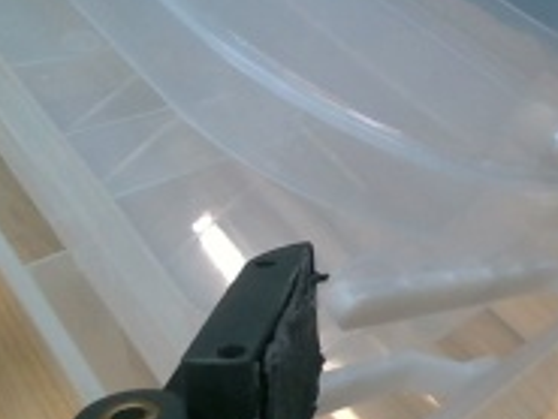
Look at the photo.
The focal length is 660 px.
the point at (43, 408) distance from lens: 266 mm.
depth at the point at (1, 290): 309 mm.
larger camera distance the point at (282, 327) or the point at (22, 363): The point at (22, 363).
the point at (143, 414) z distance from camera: 71 mm.
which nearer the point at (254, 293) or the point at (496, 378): The point at (254, 293).
